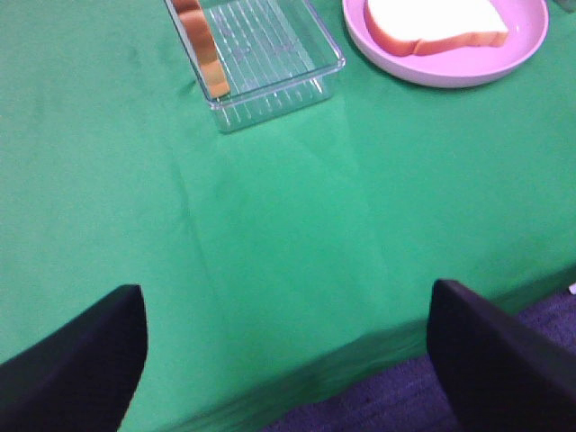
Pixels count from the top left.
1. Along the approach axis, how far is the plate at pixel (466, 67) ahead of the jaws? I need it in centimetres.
37.3cm
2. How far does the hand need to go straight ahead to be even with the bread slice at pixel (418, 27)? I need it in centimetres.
38.5cm
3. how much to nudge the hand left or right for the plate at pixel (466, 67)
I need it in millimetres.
Right: 191mm
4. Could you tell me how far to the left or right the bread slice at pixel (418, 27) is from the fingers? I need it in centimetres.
Right: 14.1cm
